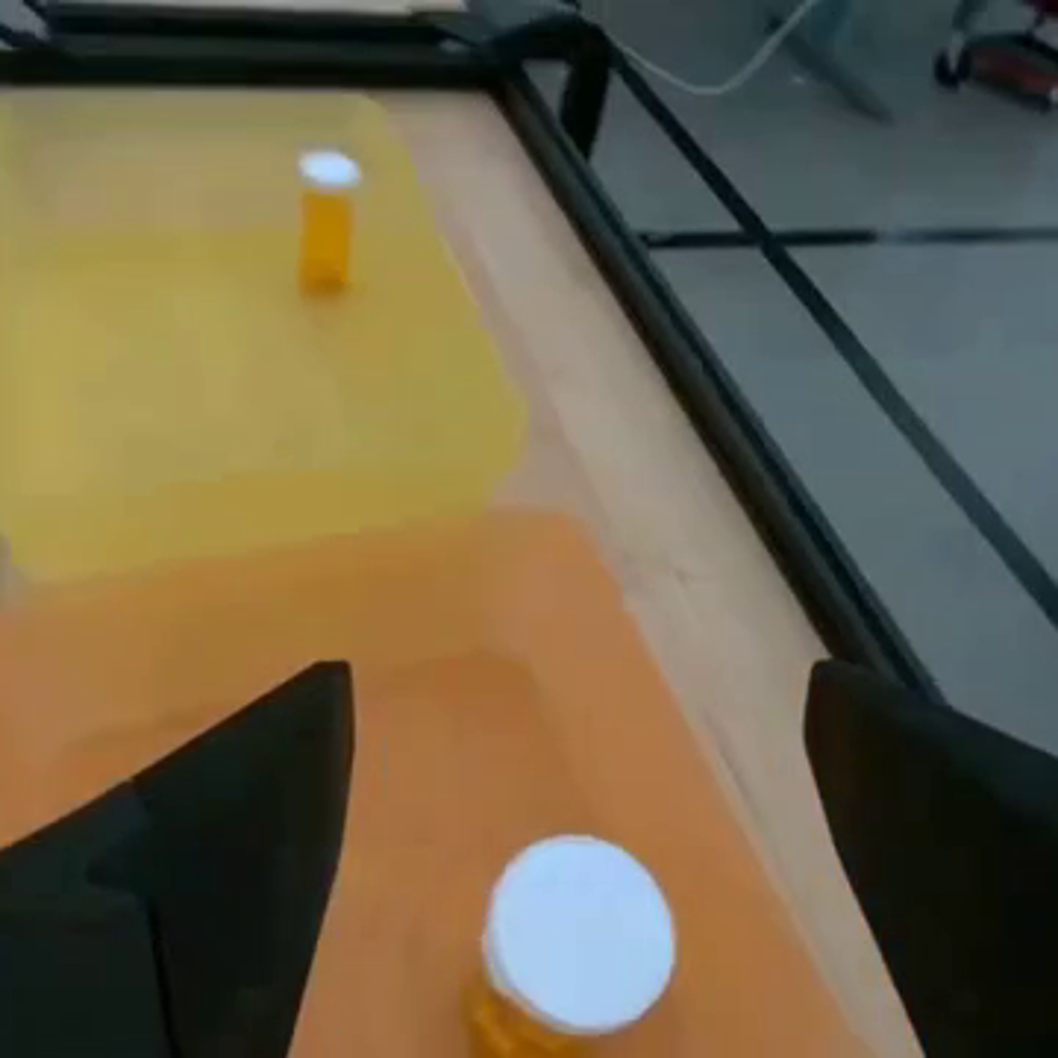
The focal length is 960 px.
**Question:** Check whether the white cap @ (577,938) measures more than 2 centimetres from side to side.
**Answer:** yes

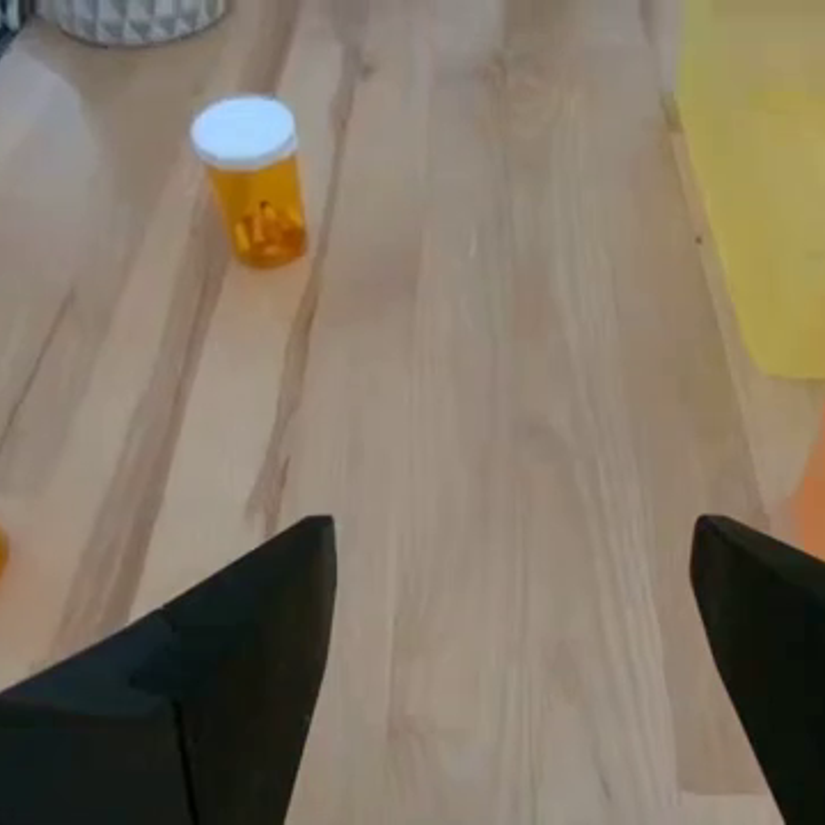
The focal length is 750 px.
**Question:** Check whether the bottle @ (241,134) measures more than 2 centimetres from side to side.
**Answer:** yes

